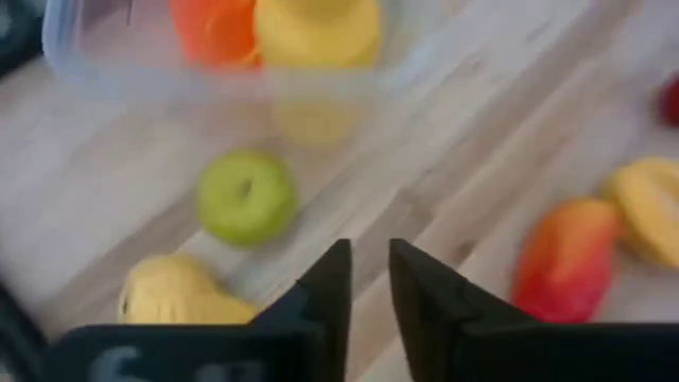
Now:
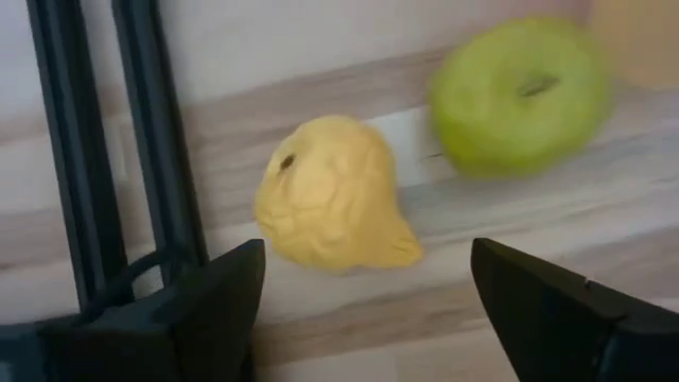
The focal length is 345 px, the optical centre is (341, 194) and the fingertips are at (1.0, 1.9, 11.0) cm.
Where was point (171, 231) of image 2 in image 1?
out of view
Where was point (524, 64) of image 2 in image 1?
[231, 182]
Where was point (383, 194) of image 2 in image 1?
[196, 289]
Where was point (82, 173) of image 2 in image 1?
out of view
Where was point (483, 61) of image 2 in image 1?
[210, 190]
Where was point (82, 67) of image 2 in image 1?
out of view
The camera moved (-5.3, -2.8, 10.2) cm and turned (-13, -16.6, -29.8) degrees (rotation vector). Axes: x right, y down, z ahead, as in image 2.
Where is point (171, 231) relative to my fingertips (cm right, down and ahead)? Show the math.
Same point in image 1: out of view, so can't triangulate
Estimated depth: about 19.3 cm
Right of the camera = (x - centre x) * depth / focal length = (171 - 341) * 19.3 / 345 = -9.5 cm
Down from the camera = (y - centre y) * depth / focal length = (231 - 194) * 19.3 / 345 = 2.1 cm
From the fingertips = (right, down, depth) - fingertips = (-9.5, 2.1, 19.3) - (1.0, 1.9, 11.0) = (-10.5, 0.2, 8.3) cm
Between the fingers? no
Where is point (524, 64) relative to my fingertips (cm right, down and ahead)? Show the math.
Same point in image 1: (231, 182)
Lens distortion: small
Corrected for the turn = (231, 182) rotated by (13, 16.6, 29.8) degrees = (368, 78)
Shift in x = 368 - 524 = -156 px
Pixels from centre = 368 - 341 = 27 px
Depth = (focal length * move right - pixels from centre * move ahead) / shift = (345 * (-5.3) - 27 * 10.2) / (-156) = (-1828.5 - 275.4) / (-156) = -2103.9 / (-156) = 13.5 cm
Right of the camera = (x - centre x) * depth / focal length = (524 - 341) * 13.5 / 345 = 7.2 cm
Down from the camera = (y - centre y) * depth / focal length = (64 - 194) * 13.5 / 345 = -5.1 cm
From the fingertips = (right, down, depth) - fingertips = (7.2, -5.1, 13.5) - (1.0, 1.9, 11.0) = (6.2, -7.0, 2.5) cm
Between the fingers? no
